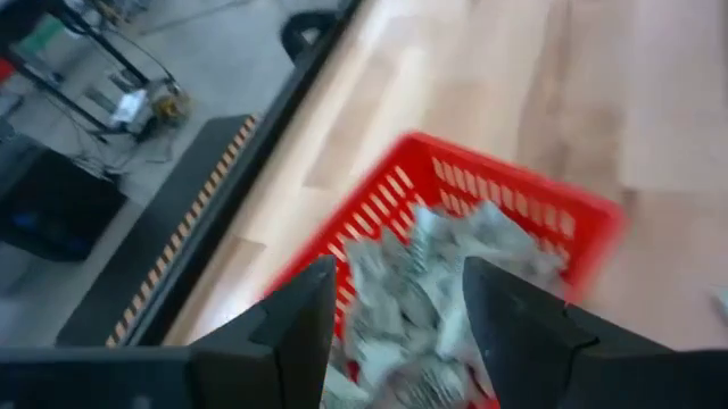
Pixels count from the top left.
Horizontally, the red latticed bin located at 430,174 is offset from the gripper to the right.
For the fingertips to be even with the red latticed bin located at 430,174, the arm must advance 105 millimetres.
